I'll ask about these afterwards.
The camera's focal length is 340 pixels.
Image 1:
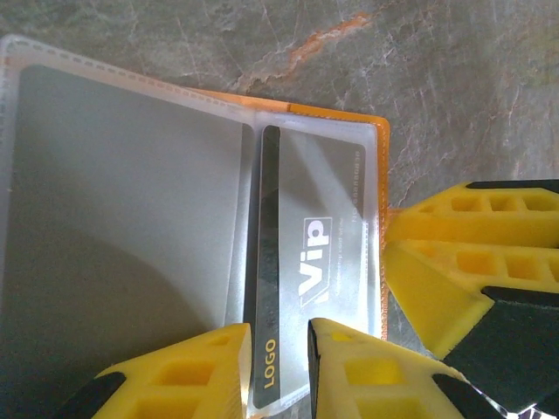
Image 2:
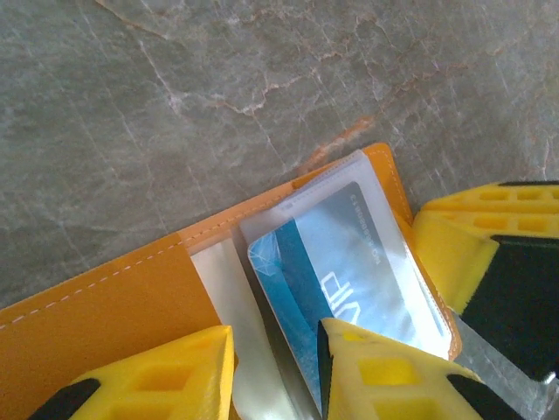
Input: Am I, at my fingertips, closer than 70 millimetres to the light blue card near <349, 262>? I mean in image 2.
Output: Yes.
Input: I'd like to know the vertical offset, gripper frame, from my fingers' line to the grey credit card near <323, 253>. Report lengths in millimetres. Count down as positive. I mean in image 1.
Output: -5
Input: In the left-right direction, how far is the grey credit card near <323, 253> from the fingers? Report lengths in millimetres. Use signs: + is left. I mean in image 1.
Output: -15
